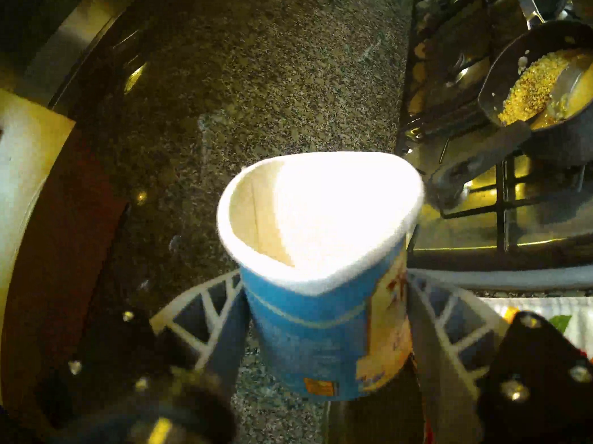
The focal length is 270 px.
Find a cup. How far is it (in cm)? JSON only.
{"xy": [314, 227], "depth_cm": 14.8}
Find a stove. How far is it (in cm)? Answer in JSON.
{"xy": [528, 221], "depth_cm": 32.5}
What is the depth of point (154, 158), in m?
0.41
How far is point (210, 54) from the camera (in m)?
0.49
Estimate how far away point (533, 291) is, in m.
0.30
